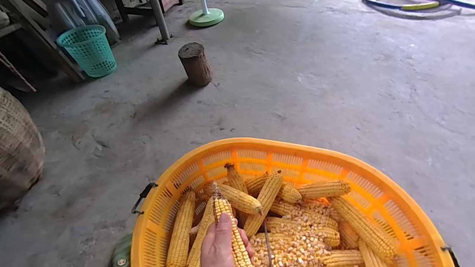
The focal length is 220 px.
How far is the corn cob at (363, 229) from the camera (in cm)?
56.3
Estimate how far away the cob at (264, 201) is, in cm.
60.6
